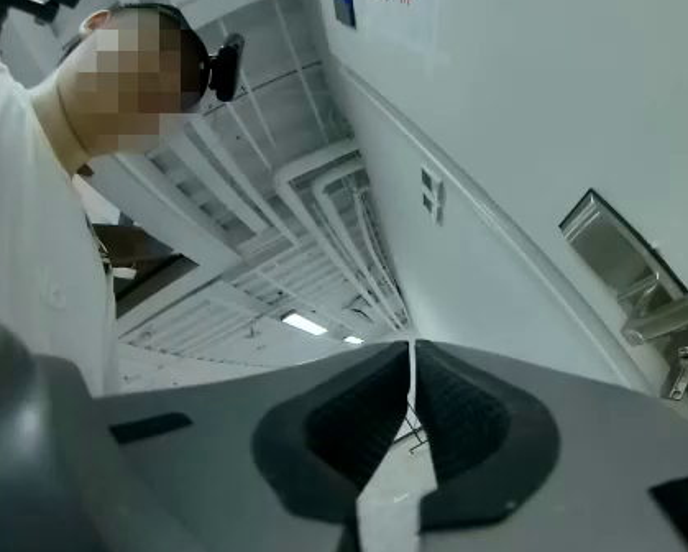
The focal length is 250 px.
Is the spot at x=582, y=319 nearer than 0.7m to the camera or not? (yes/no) yes
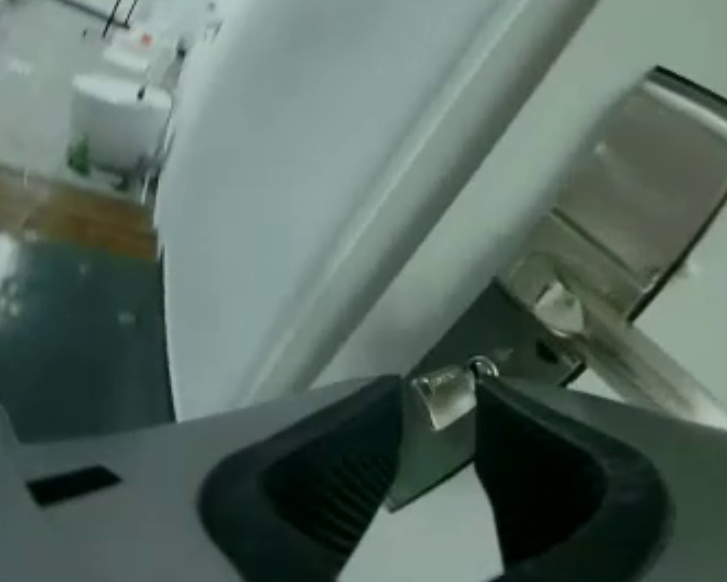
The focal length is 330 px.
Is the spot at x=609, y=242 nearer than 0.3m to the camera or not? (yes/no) yes
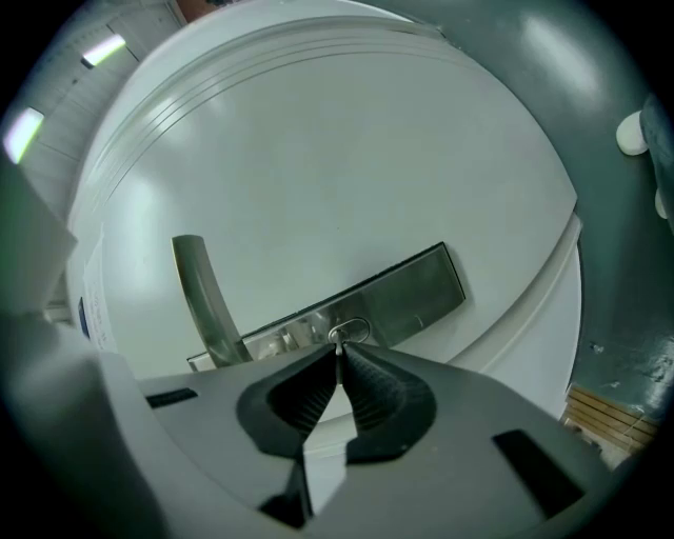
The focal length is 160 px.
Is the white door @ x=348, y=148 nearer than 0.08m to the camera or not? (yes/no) no
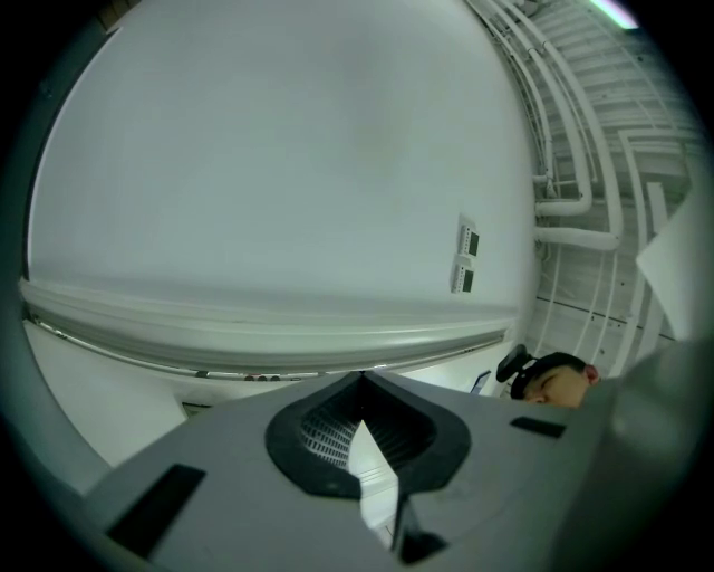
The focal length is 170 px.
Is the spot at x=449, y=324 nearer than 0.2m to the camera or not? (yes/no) no
